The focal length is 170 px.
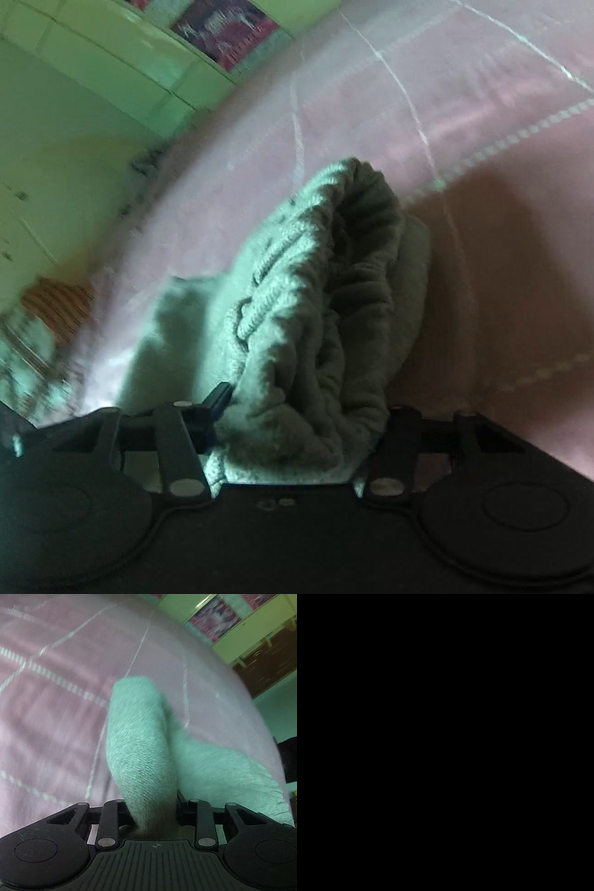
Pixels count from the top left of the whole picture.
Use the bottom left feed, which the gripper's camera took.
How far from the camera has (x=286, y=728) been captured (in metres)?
1.909

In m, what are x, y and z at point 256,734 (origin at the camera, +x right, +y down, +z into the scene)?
(0.475, -0.042, 0.644)

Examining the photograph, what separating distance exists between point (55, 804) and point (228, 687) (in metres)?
0.842

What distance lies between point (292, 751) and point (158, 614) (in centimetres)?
204.8

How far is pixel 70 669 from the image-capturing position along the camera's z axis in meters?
0.224

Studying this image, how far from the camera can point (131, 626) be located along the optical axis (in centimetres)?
43.5

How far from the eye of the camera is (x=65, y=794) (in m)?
0.138

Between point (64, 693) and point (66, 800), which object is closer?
point (66, 800)

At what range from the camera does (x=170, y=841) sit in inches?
2.40

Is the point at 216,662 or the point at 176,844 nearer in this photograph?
the point at 176,844

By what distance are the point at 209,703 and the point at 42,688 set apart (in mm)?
419

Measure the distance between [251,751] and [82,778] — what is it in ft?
1.793

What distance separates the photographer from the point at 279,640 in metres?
1.632

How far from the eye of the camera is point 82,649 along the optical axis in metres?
0.264

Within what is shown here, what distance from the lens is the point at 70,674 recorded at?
0.714 feet

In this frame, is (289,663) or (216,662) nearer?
(216,662)

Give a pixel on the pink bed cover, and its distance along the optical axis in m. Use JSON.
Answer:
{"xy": [42, 722], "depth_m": 0.160}

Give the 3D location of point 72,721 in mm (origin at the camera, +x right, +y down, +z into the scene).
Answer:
(-88, -25, 182)
